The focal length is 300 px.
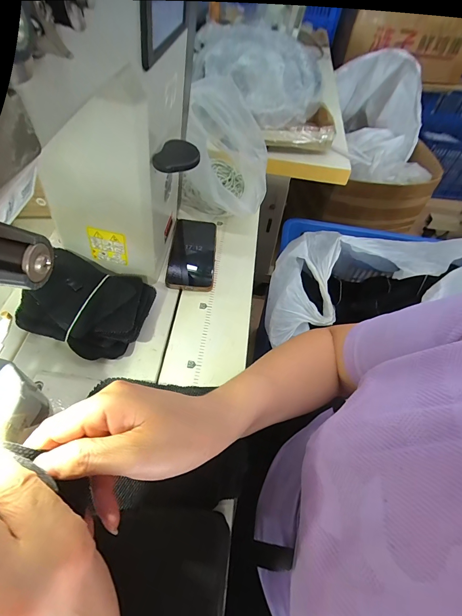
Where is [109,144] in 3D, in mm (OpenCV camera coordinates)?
(-117, -157, 285)

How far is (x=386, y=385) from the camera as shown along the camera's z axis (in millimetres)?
235

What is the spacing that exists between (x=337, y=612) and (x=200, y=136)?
0.559 m

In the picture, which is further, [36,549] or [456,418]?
[456,418]

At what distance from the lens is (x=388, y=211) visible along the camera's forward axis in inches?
44.78

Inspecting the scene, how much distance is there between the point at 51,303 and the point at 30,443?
0.228 metres

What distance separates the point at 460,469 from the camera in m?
0.162

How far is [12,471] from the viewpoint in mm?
148

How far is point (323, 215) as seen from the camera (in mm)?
1172

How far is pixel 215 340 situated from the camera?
0.433m

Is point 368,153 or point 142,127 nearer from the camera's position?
point 142,127

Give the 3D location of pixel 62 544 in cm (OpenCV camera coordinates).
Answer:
(-7.0, 9.8, 12.3)

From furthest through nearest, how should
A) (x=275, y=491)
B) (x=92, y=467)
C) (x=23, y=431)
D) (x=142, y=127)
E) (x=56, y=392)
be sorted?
(x=275, y=491) > (x=56, y=392) > (x=142, y=127) > (x=23, y=431) > (x=92, y=467)

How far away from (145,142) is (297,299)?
42.5cm

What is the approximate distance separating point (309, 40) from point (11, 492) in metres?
1.434

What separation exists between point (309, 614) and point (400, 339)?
0.202m

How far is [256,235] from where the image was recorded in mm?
548

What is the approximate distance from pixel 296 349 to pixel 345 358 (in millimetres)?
51

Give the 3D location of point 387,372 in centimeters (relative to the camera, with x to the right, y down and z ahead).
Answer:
(12.9, 5.3, 24.4)

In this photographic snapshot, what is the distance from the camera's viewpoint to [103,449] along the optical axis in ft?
0.564

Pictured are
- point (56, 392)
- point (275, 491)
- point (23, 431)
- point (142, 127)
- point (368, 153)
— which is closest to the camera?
point (23, 431)

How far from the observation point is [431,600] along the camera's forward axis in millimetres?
149

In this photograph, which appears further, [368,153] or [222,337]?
[368,153]
